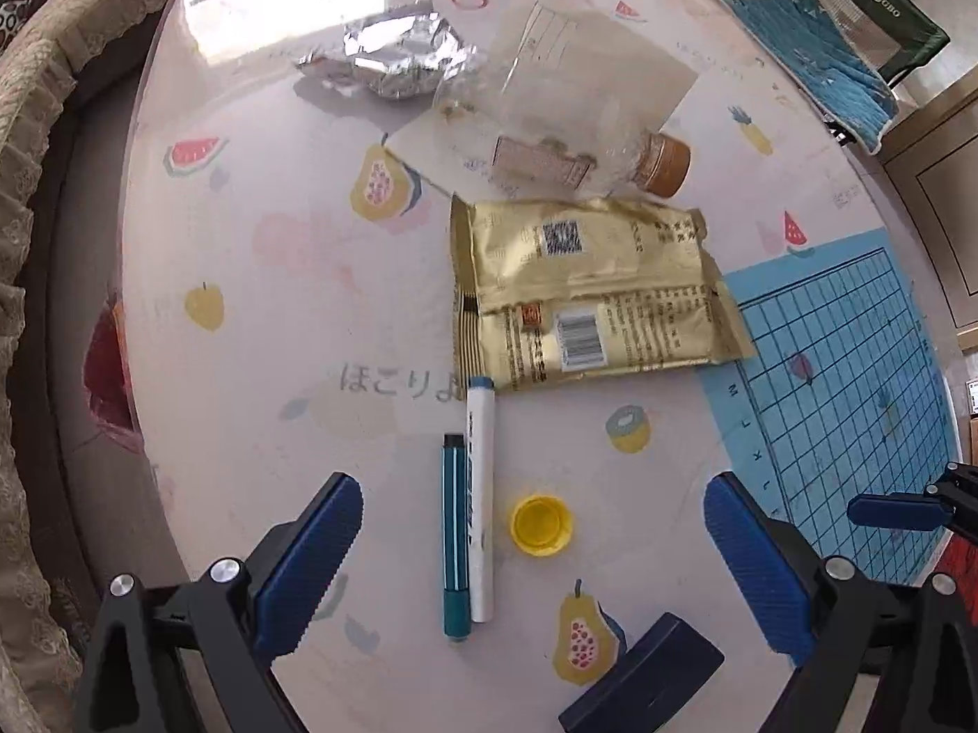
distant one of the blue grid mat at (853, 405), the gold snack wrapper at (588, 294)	The blue grid mat
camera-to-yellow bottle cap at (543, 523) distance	20.3 cm
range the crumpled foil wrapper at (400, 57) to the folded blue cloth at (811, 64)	96.8 cm
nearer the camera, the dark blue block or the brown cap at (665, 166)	The dark blue block
